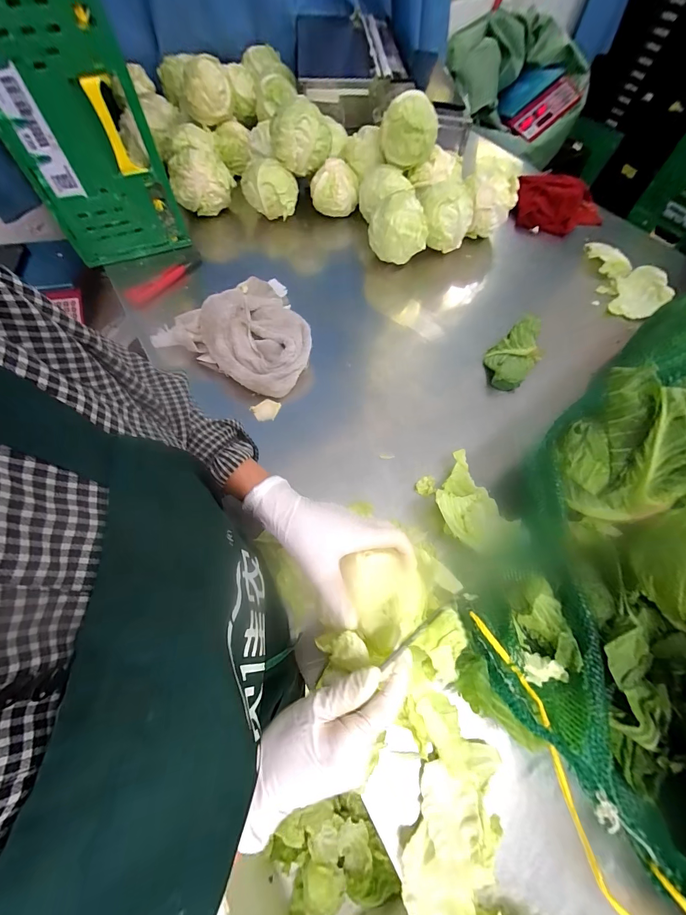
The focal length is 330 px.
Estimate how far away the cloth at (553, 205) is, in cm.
77.8
